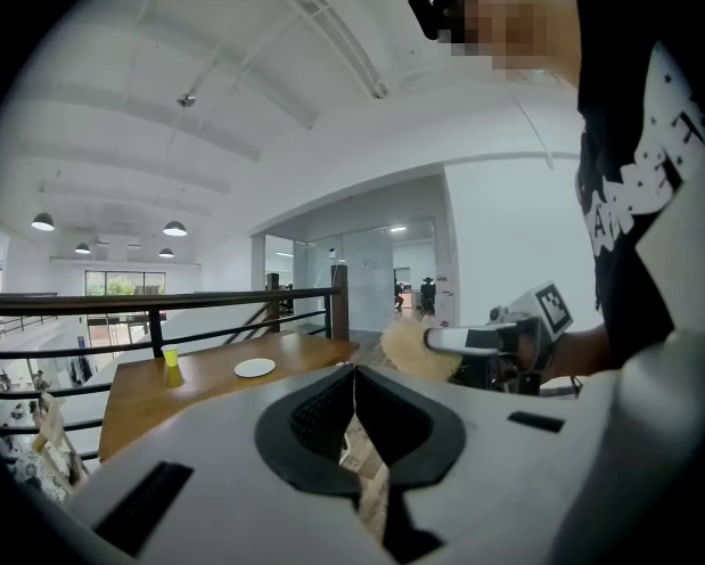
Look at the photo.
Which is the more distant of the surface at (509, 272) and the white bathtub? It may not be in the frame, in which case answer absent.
absent

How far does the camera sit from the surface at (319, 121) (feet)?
7.0

